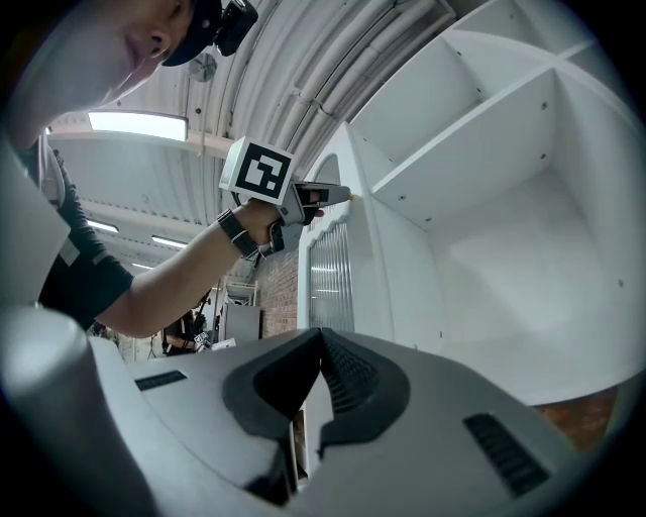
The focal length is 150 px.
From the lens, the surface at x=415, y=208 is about 0.295 m away.
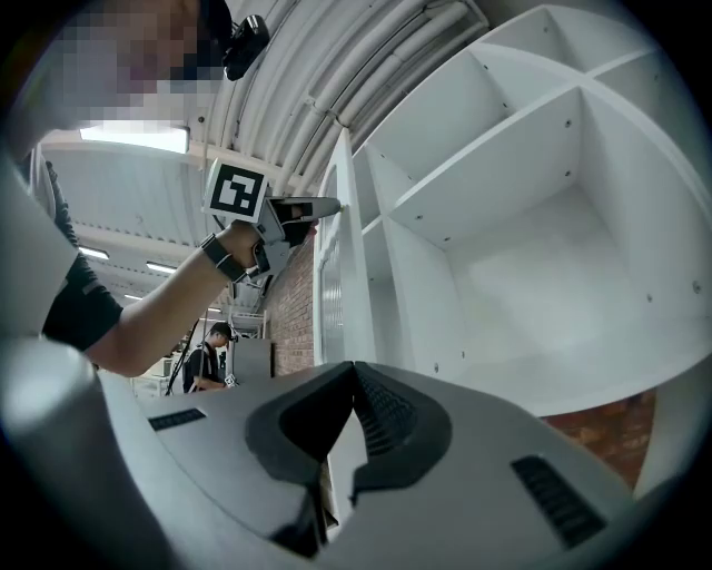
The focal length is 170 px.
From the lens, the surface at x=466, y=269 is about 0.370 m away.
